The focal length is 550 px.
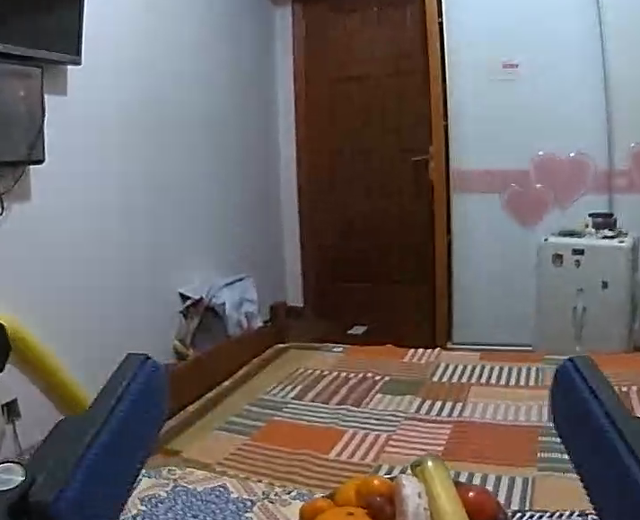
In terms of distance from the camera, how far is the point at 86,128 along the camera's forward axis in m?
1.730

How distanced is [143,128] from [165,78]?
0.270 meters

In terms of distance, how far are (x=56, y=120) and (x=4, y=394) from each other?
0.860m

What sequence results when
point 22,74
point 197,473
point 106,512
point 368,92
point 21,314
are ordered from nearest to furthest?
1. point 106,512
2. point 197,473
3. point 22,74
4. point 21,314
5. point 368,92

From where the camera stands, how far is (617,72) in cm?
196.0

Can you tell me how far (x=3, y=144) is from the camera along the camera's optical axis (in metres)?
1.317

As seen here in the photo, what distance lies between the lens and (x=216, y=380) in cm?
138.4

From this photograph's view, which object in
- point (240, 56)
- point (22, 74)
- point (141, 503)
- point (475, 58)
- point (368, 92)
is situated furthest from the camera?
point (368, 92)

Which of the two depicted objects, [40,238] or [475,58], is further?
[475,58]

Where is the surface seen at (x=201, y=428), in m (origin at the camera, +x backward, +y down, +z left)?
(-1.166, 0.372, 0.262)

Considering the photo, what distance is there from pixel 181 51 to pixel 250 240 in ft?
3.485

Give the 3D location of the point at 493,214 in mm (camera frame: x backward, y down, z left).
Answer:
(-2274, -190, -733)

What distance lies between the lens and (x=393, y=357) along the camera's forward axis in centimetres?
156.2

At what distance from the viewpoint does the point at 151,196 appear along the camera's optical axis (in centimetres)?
210.0

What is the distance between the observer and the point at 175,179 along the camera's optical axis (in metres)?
2.258

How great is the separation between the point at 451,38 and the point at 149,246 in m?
1.528

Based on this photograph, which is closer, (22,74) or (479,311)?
(22,74)

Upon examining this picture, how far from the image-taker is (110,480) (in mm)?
96

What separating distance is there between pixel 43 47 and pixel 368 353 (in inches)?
52.12

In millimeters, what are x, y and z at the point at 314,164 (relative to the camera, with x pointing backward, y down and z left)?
(-3163, -545, 33)

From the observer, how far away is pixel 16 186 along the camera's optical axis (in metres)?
1.459

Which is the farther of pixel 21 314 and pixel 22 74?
pixel 21 314

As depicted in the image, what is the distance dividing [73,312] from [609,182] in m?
2.092
